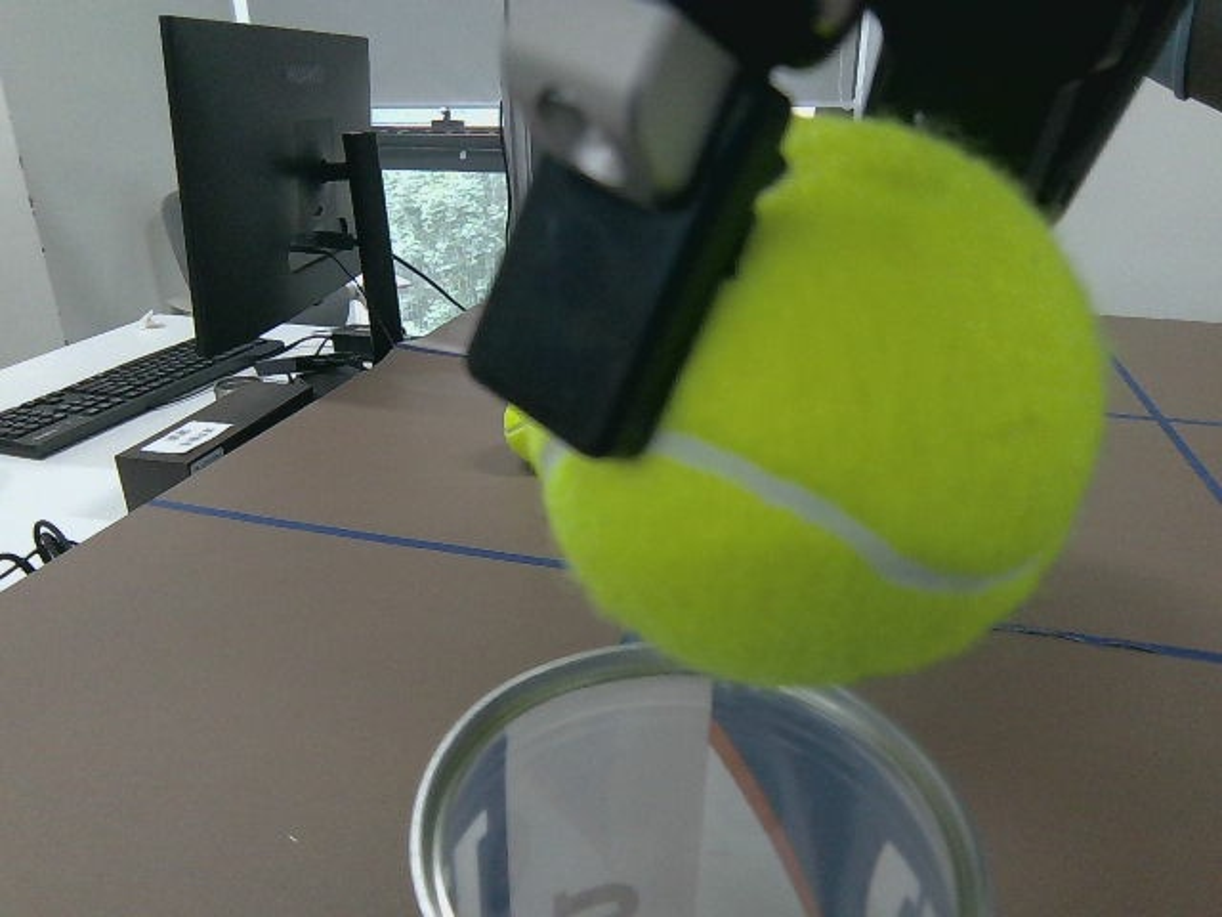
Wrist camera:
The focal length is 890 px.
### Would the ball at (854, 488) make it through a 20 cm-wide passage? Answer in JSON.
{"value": true}

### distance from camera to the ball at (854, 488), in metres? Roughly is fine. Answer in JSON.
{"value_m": 0.11}

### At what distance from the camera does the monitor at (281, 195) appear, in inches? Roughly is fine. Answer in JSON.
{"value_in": 39}

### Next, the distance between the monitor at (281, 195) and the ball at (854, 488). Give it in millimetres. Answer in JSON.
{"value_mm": 1021}

